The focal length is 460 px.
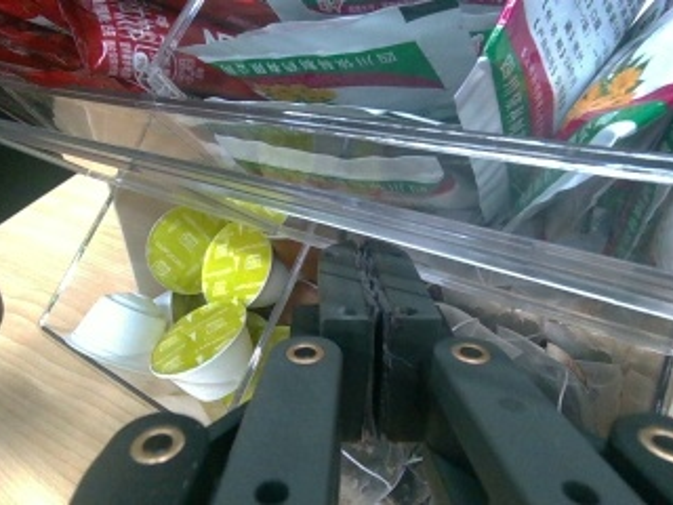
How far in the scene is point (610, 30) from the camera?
110 millimetres

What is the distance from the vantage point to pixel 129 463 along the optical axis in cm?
5.1

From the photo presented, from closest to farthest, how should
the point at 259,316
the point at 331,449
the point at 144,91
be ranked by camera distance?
1. the point at 331,449
2. the point at 144,91
3. the point at 259,316

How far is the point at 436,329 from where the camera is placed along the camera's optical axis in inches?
3.16

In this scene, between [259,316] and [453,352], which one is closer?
[453,352]

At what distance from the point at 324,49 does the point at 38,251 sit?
421mm

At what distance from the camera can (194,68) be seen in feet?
0.406

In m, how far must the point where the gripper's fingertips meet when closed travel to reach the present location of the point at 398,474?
0.087

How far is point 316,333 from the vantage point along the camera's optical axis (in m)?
0.082

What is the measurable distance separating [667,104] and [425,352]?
0.058m

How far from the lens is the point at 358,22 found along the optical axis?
103 mm

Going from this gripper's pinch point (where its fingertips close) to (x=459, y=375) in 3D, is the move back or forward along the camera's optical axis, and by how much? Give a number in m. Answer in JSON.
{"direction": "back", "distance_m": 0.047}

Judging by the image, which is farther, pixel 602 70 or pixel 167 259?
pixel 167 259

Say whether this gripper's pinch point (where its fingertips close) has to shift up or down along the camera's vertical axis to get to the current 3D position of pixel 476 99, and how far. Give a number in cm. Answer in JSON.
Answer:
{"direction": "up", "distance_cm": 3.6}

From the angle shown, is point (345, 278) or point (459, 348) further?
point (345, 278)

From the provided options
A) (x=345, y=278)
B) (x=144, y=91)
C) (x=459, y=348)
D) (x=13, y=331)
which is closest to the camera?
(x=459, y=348)

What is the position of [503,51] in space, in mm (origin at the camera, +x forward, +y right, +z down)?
(88, 32, -38)

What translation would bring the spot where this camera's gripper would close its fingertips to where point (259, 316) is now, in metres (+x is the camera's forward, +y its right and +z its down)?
(0.140, -0.048, 0.029)

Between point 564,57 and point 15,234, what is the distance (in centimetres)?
51.0

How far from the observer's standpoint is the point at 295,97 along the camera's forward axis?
0.129 metres

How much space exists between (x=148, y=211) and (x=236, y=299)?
8.0 centimetres

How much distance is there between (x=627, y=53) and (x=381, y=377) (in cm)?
8.8

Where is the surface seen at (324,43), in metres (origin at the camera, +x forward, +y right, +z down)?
(0.108, -0.003, -0.050)

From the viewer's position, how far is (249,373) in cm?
21.9

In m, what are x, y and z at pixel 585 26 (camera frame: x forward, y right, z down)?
(0.104, 0.056, -0.051)

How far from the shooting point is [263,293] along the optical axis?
0.240 meters

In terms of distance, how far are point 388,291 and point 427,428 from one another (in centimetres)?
2.6
